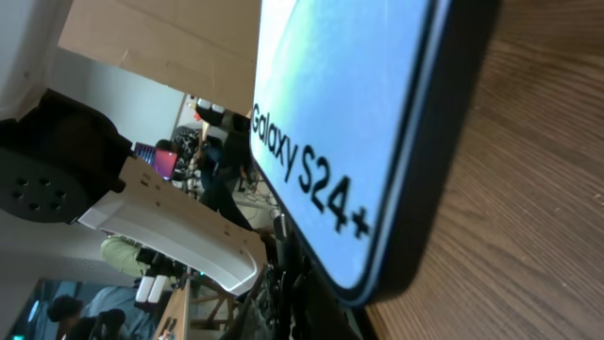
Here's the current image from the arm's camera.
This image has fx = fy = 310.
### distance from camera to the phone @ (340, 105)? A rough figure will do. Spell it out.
five centimetres

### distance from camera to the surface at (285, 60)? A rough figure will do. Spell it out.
seven centimetres

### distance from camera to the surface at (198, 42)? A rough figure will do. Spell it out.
seventy-two centimetres

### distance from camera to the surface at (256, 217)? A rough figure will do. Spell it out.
two hundred twenty-one centimetres

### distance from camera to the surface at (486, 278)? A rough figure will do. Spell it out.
twenty-nine centimetres

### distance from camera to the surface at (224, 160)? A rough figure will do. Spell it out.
two hundred eighty-four centimetres

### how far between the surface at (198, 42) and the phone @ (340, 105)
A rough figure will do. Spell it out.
seventy-eight centimetres

